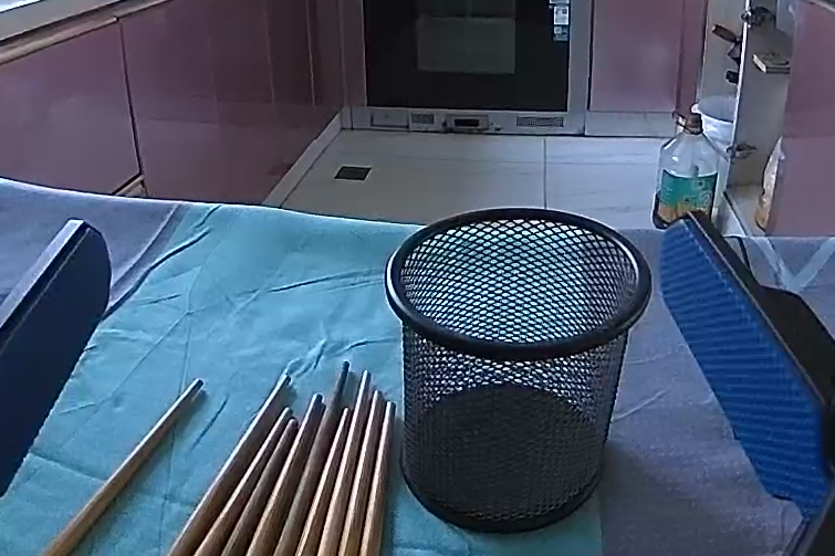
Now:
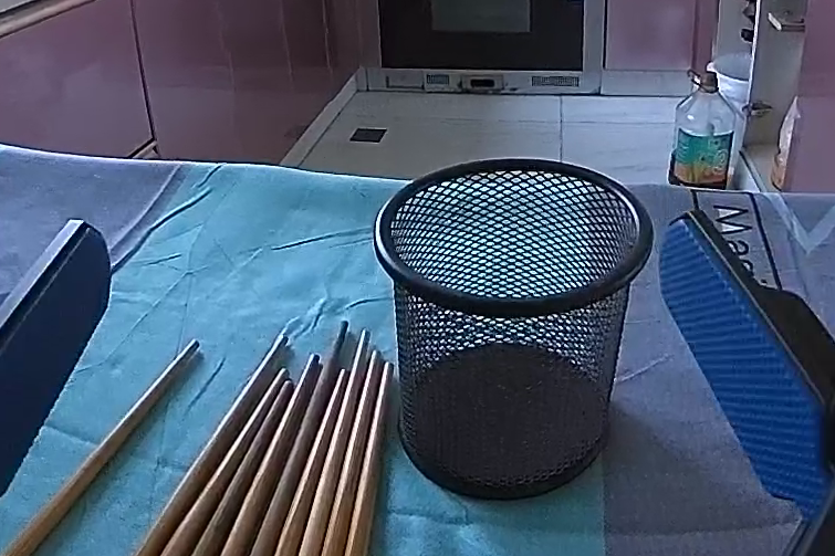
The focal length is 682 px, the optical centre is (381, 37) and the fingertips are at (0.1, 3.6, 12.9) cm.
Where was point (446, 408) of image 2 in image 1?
[449, 446]
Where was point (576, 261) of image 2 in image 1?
[577, 306]
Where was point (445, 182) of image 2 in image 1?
[450, 230]
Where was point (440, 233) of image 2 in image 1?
[445, 279]
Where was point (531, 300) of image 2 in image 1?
[532, 344]
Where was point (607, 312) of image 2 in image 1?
[606, 355]
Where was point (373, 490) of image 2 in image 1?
[379, 525]
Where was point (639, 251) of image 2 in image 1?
[638, 299]
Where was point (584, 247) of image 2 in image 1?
[584, 293]
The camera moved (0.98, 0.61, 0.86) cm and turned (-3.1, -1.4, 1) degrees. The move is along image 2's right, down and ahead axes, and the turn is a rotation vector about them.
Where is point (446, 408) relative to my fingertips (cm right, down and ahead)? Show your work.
Match in image 1: (449, 446)
Lens distortion: too large to triangulate
Depth ≈ 19.5 cm
Right of the camera ≈ 2.1 cm
Down from the camera ≈ 11.9 cm
From the fingertips = (right, down, depth) - fingertips = (2.1, 11.9, 19.5) - (0.1, 3.6, 12.9) = (2.0, 8.3, 6.6) cm
Between the fingers? no
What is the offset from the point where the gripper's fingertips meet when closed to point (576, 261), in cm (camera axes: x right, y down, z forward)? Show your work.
Match in image 1: (577, 306)
Lens distortion: too large to triangulate
Depth ≈ 22.0 cm
Right of the camera ≈ 6.7 cm
Down from the camera ≈ 7.8 cm
From the fingertips = (right, down, depth) - fingertips = (6.7, 7.8, 22.0) - (0.1, 3.6, 12.9) = (6.6, 4.2, 9.1) cm
Between the fingers? no
